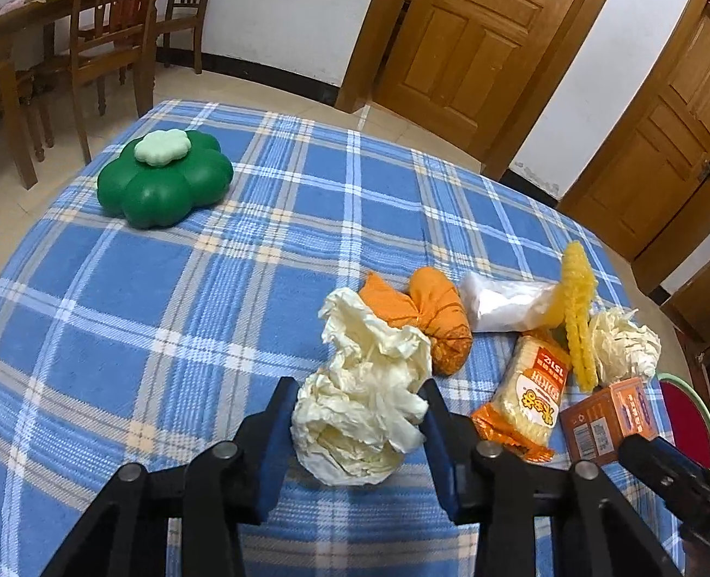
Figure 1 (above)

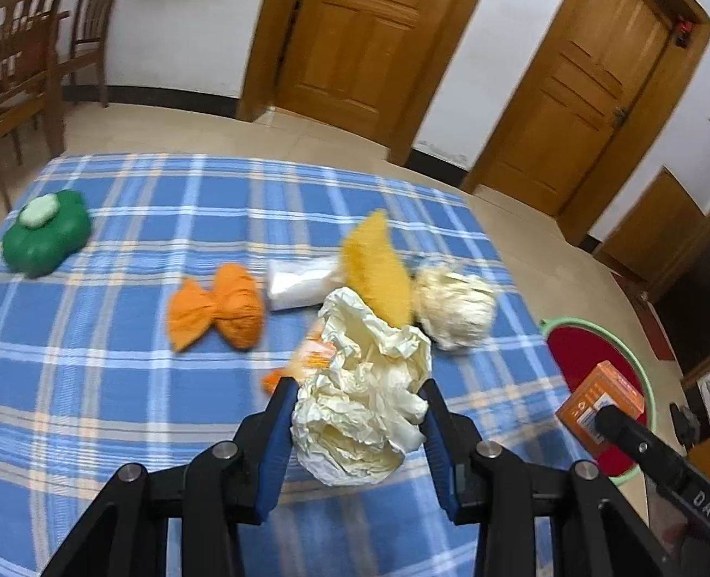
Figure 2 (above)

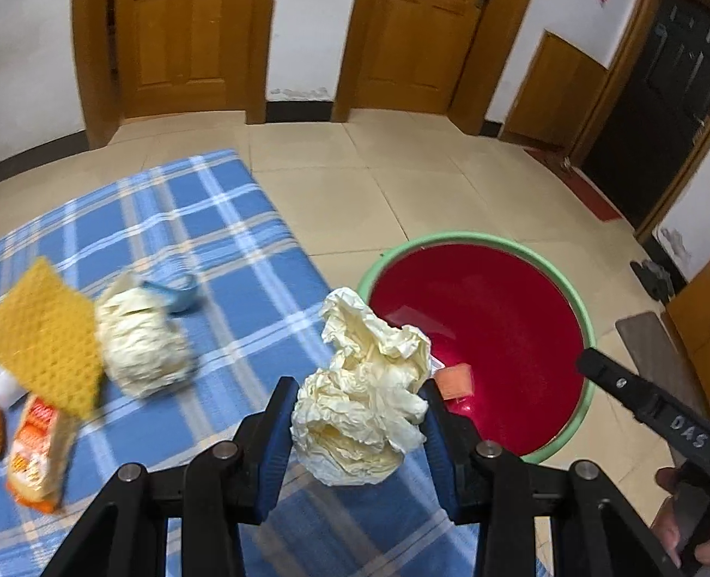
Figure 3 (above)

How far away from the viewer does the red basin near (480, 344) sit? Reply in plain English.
Somewhere near 44.8 cm.

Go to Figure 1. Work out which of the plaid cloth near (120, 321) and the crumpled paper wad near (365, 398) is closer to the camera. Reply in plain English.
The crumpled paper wad, by the look of it.

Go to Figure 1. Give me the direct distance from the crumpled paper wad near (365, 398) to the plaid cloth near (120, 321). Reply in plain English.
Close to 12.8 cm.

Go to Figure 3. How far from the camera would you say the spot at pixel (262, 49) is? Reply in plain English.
That's 123.8 cm.

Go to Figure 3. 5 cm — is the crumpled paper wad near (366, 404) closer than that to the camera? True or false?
false

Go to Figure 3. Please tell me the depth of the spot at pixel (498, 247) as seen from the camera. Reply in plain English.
It's 34.1 cm away.

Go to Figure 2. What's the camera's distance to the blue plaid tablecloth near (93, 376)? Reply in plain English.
It's roughly 15.9 cm from the lens.

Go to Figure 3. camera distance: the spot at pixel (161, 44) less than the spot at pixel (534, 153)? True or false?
true

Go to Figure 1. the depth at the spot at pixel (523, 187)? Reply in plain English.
Its depth is about 160.8 cm.

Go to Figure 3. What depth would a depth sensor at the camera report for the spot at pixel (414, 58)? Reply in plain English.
The spot at pixel (414, 58) sits about 167.1 cm away.

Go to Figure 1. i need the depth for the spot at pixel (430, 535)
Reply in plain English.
Somewhere near 11.9 cm.

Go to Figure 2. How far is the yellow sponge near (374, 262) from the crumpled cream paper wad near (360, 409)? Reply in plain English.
Estimated: 13.0 cm.

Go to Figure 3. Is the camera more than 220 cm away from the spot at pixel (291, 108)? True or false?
false

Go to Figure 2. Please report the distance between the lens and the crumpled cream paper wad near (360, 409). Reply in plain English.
That's 10.5 cm.

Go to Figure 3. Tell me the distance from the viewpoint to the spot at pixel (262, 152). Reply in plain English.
137.0 cm or so.

